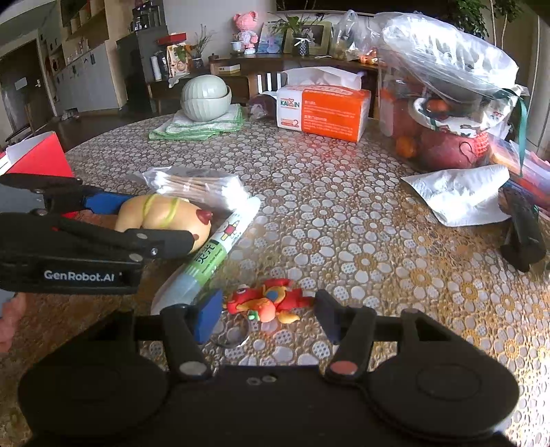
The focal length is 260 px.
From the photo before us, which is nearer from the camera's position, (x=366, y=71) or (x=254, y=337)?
(x=254, y=337)

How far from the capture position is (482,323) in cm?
13.7

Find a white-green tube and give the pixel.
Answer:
(213, 254)

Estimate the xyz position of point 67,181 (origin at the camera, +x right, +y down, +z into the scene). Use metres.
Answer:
(-0.158, -0.042, 0.151)

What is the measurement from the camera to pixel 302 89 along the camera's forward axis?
324mm

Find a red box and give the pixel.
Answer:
(38,158)

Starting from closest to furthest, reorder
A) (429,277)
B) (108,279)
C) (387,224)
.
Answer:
(108,279) < (429,277) < (387,224)

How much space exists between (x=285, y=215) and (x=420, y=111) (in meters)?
0.223

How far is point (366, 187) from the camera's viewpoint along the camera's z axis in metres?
0.261

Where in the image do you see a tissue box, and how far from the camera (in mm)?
(323,110), 323 mm

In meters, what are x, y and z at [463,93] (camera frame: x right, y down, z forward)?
(0.226, -0.166, 0.200)

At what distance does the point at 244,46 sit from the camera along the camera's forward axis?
4.970 ft

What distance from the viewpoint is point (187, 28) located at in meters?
1.698

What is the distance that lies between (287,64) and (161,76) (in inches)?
47.86

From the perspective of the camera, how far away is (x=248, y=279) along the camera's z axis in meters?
0.185

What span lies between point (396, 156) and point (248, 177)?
206mm

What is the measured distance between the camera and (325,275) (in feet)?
0.604

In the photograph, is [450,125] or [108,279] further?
[450,125]

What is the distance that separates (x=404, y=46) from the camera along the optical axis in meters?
0.192

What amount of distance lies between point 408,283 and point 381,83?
0.936ft
